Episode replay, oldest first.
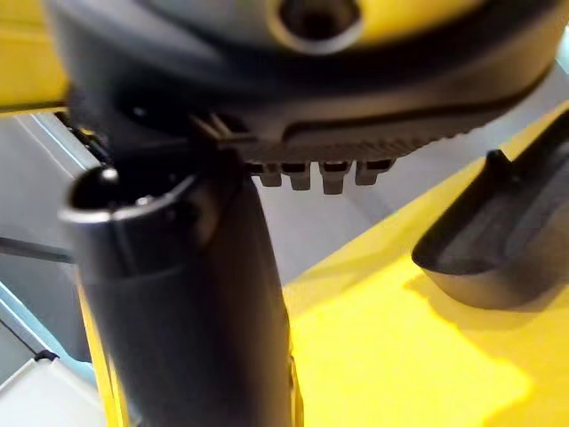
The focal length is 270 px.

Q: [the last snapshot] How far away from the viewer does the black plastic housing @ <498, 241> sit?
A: 24.3 cm
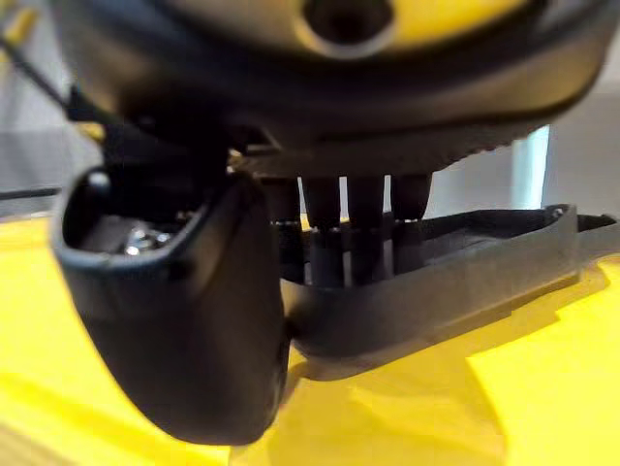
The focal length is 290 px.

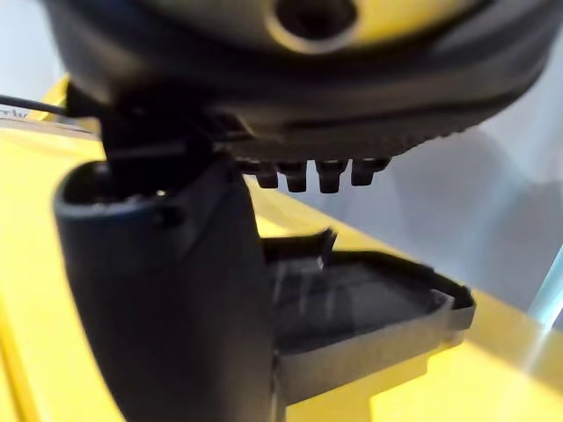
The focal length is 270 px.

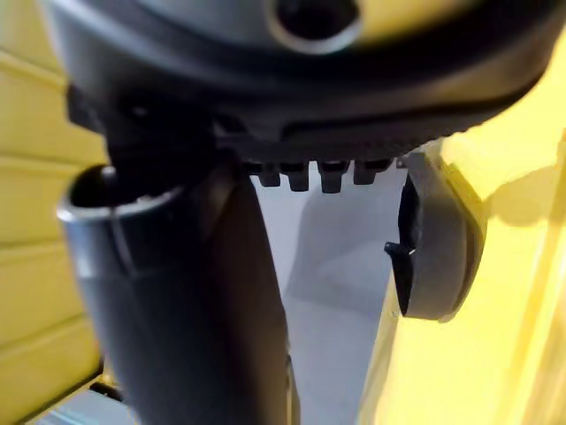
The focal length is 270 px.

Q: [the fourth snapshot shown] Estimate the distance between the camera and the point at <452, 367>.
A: 16.6 cm
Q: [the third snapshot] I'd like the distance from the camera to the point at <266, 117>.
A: 5.6 cm
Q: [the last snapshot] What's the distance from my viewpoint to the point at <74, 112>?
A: 7.0 cm
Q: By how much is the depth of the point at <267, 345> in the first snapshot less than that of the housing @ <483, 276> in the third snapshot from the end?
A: 5.2 cm
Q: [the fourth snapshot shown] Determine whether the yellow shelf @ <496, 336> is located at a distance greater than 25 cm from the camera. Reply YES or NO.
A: NO
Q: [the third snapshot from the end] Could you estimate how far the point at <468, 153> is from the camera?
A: 6.7 cm
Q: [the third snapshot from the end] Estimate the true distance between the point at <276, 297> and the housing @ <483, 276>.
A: 9.1 cm
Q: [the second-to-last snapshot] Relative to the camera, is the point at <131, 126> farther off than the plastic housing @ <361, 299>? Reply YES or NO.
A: NO
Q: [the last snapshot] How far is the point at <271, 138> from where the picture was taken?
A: 6.3 cm
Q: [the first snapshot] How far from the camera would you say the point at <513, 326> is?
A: 16.7 cm
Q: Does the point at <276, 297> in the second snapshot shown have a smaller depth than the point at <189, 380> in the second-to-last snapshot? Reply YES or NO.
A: NO
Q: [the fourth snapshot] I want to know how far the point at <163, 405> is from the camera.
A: 6.1 cm
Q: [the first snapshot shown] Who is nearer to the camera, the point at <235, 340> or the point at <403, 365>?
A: the point at <235, 340>
